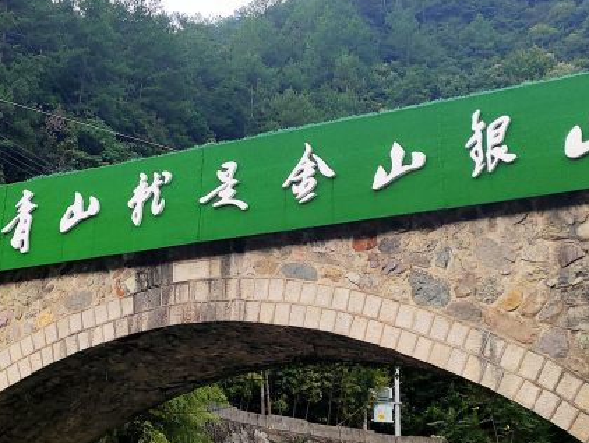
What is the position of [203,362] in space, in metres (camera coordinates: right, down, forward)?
(-0.91, 1.38, 9.53)

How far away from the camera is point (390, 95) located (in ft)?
128

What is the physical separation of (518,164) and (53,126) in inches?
820

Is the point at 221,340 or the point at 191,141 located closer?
the point at 221,340

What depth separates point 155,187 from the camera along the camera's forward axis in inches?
335

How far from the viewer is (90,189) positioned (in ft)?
29.3

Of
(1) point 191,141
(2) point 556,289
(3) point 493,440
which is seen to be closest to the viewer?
(2) point 556,289

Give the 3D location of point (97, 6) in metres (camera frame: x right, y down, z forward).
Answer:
(-6.21, -6.76, 29.67)

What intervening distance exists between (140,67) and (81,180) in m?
22.0

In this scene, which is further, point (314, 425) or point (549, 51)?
point (549, 51)

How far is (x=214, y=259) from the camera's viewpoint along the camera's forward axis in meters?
8.16

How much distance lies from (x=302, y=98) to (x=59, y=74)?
9.60m

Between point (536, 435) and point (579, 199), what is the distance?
59.3 feet

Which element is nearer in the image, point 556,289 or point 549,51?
point 556,289

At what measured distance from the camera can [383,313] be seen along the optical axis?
7.29 metres

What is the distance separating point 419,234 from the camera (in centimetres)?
731

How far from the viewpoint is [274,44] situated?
139 ft

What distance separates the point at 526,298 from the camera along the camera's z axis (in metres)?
6.79

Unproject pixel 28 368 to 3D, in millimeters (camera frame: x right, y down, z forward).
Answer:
(-2473, 1358, 8879)

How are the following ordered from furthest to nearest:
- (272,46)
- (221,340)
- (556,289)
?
(272,46) > (221,340) > (556,289)

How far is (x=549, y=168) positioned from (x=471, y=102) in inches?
30.9

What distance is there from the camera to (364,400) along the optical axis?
111 feet

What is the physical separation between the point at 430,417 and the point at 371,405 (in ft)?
9.94
